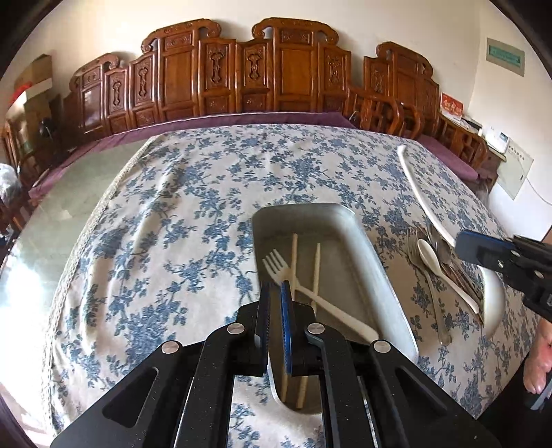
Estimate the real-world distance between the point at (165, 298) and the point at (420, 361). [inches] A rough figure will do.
12 in
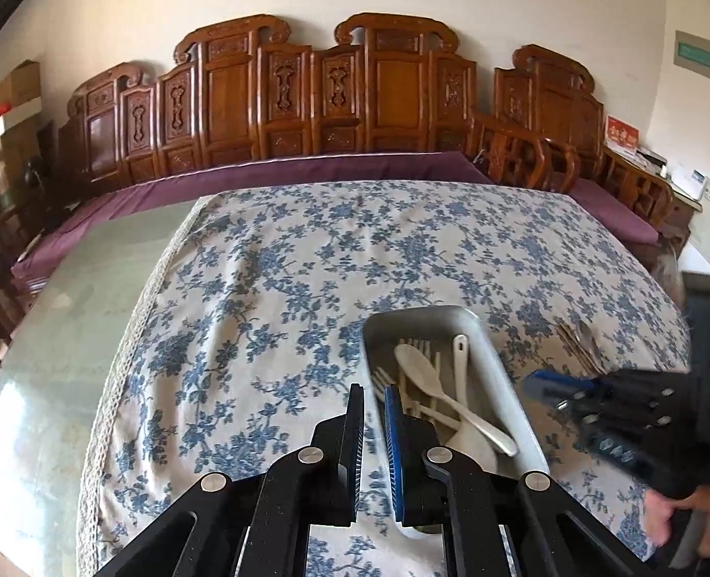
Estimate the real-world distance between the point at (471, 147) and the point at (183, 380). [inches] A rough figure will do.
53 in
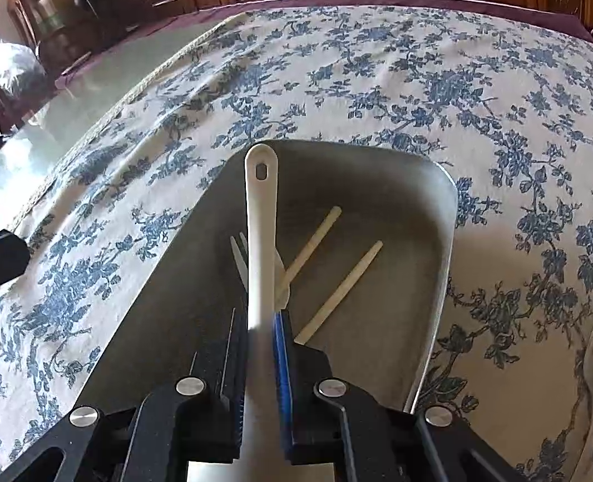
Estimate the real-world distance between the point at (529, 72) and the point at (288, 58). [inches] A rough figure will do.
12 in
